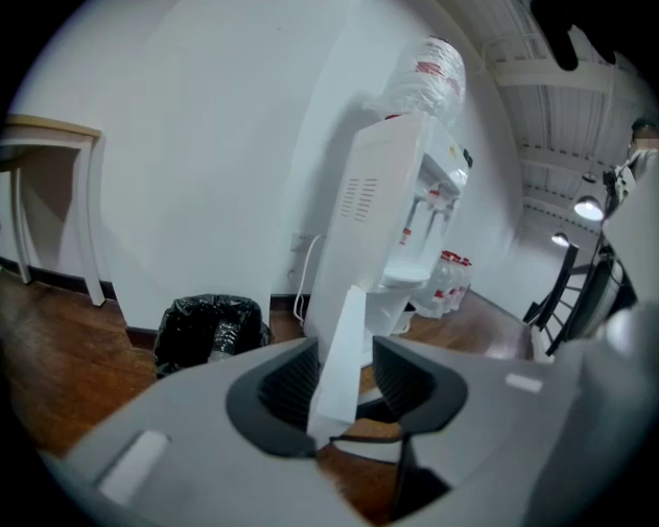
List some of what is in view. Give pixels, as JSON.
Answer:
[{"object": "large water bottle", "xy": [428, 74]}]

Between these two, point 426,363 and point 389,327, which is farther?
point 389,327

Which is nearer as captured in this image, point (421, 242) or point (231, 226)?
point (231, 226)

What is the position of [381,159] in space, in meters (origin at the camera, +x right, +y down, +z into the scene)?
(0.125, -0.253, 0.325)

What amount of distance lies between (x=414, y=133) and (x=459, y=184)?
232mm

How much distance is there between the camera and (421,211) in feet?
1.198

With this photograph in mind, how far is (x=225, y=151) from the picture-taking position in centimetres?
25.9

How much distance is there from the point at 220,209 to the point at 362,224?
340 mm

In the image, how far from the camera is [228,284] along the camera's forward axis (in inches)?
14.81

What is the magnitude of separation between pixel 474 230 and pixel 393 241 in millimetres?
1758

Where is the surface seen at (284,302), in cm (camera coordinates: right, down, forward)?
(-22.4, 19.3, 75.7)

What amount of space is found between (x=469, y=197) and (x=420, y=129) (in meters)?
1.413

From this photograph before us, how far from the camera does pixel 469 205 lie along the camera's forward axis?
1.103m

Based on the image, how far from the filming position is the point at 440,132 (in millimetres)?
240

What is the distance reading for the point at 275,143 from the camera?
0.962 ft

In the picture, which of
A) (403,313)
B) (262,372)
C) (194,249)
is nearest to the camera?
(262,372)

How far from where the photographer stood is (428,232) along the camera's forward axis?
16.38 inches

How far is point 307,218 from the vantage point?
638 millimetres
